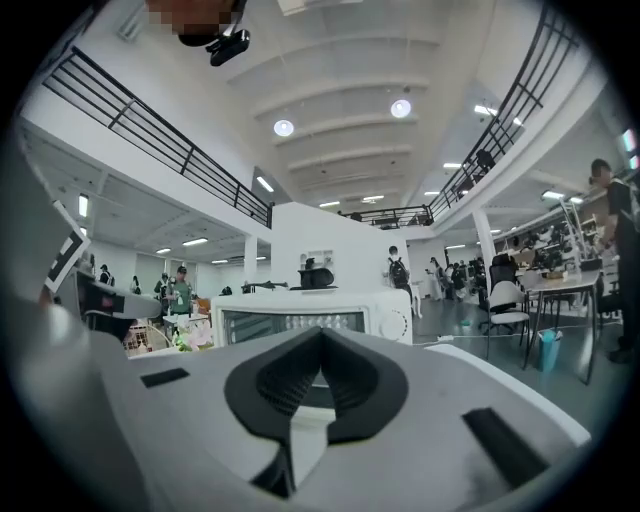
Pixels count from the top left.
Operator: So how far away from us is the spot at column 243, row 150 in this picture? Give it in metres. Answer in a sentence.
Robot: From the lens, the spot at column 243, row 150 is about 3.94 metres away.
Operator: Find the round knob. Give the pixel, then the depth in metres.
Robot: column 393, row 323, 0.22 metres
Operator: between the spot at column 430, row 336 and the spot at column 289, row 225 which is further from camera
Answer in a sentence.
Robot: Between the spot at column 430, row 336 and the spot at column 289, row 225, the greater distance from the camera belongs to the spot at column 289, row 225.
